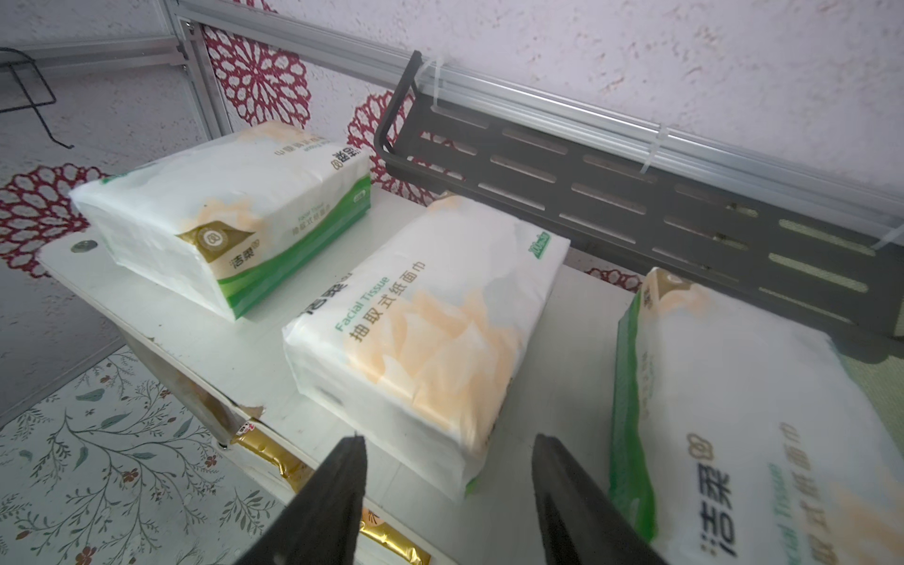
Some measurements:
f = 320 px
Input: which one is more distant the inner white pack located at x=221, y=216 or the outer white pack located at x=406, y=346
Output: inner white pack
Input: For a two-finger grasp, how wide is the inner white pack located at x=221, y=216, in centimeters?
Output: 9.7
